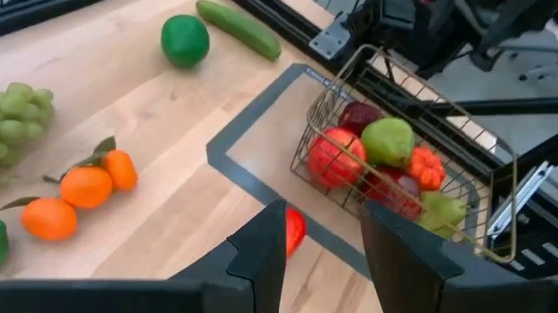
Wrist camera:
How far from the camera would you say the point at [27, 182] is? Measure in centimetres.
Roughly 33.8 cm.
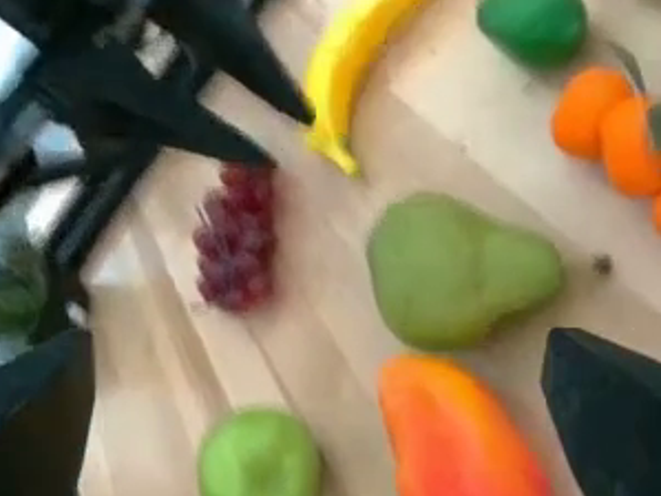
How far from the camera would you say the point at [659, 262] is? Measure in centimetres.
Roughly 34.5 cm.
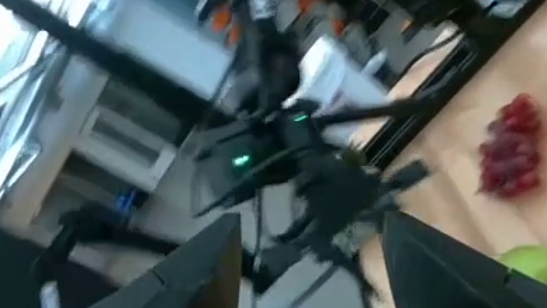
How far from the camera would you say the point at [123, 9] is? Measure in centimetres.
Roughly 498.6 cm.
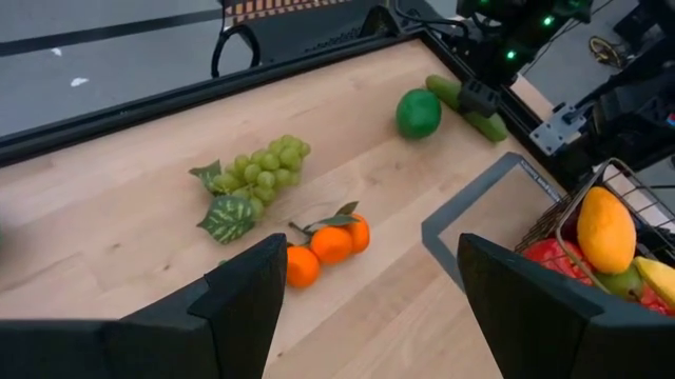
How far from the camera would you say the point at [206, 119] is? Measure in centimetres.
Roughly 42.2 cm.
